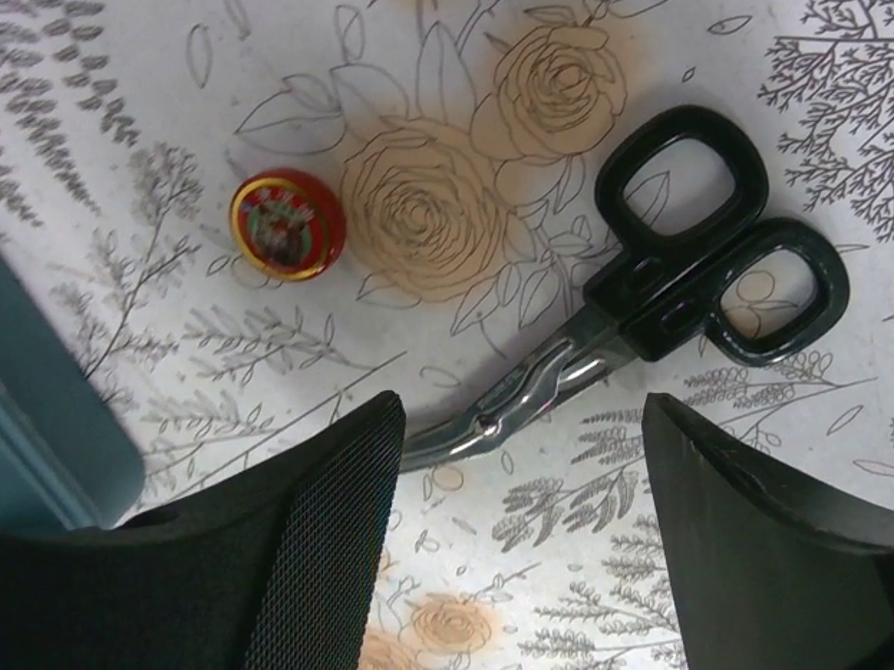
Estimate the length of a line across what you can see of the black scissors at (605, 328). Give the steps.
Real size ≈ 10.9 cm
Endpoints: (429, 467), (764, 205)
Size in the image = √((764 - 429)² + (467 - 205)²) = 425 px
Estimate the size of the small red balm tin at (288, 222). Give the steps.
Real size ≈ 2.5 cm
Endpoints: (263, 172), (314, 274)
Size in the image = √((314 - 263)² + (274 - 172)²) = 114 px
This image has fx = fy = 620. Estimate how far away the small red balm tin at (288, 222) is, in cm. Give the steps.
Distance = focal length · real size / size in the image = 620 · 2.5 / 114 = 13.6 cm
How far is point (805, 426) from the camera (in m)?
0.156
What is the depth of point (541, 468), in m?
0.173
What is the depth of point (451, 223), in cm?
14.3
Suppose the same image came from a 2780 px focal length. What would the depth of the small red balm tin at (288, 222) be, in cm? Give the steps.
Distance = focal length · real size / size in the image = 2780 · 2.5 / 114 = 61.0 cm
